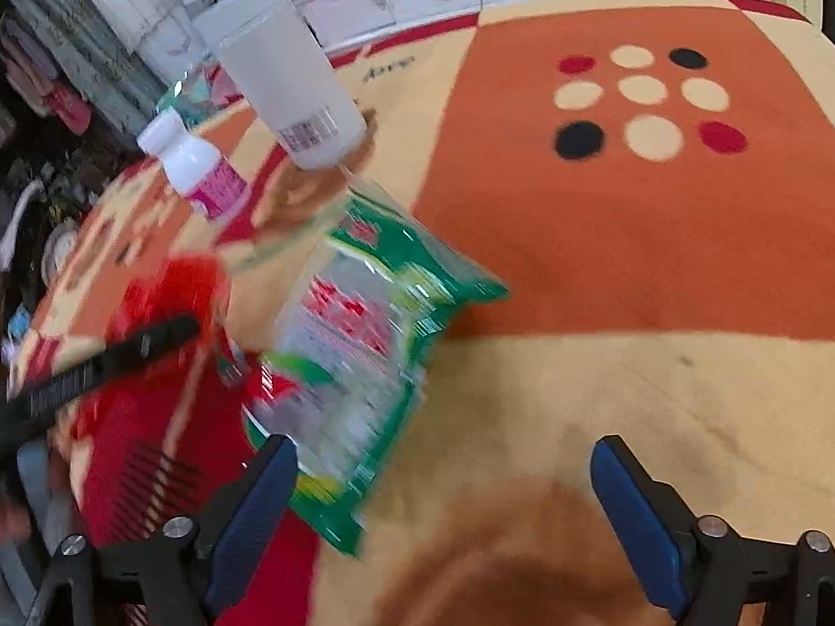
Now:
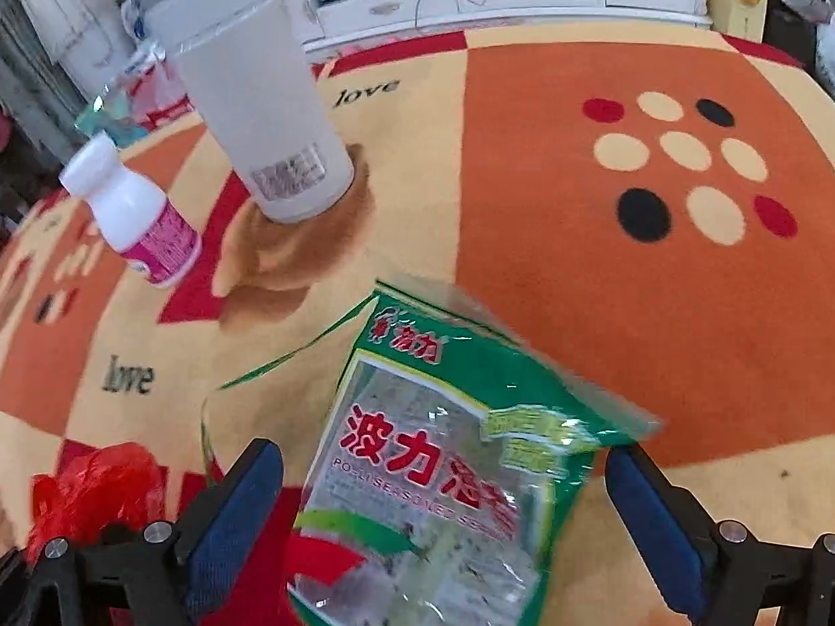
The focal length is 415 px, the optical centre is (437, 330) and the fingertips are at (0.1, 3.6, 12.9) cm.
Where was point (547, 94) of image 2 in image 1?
[531, 56]
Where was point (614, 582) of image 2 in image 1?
[487, 435]
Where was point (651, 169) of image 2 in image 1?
[600, 106]
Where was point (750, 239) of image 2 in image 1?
[684, 156]
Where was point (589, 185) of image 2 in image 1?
[539, 122]
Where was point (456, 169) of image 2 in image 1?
[438, 120]
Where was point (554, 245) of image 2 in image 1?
[495, 168]
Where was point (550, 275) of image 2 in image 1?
[486, 190]
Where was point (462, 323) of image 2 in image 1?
[391, 215]
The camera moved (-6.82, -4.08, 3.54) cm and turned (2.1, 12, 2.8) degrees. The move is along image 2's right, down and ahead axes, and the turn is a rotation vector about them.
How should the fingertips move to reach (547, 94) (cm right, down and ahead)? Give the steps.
Same point in image 1: (531, 56)
Lens distortion: large, but it mostly cancels out here
Without the rotation = (531, 56) rotated by (-2.1, -12, -2.8) degrees = (429, 81)
Disparity in x = 429 - 547 = -118 px
Pixels from centre = 429 - 437 = -8 px
Depth = (focal length * move right - pixels from centre * move ahead) / disparity = (415 * (-6.82) - (-8) * 3.54) / (-118) = (-2830.3 - (-28.32)) / (-118) = -2801.98 / (-118) = 23.7 cm
Right of the camera ≈ 7.3 cm
Down from the camera ≈ -15.8 cm
From the fingertips = (right, down, depth) - fingertips = (7.3, -15.8, 23.7) - (0.1, 3.6, 12.9) = (7.2, -19.4, 10.8) cm
Would the fingertips close on that exact spot? no
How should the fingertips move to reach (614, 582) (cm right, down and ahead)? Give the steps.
Same point in image 1: (487, 435)
Lens distortion: too large to triangulate
Depth by eye ≈ 11.0 cm
Right of the camera ≈ 5.9 cm
Down from the camera ≈ 8.4 cm
From the fingertips = (right, down, depth) - fingertips = (5.9, 8.4, 11.0) - (0.1, 3.6, 12.9) = (5.8, 4.8, -1.9) cm
Would the fingertips close on that exact spot? no
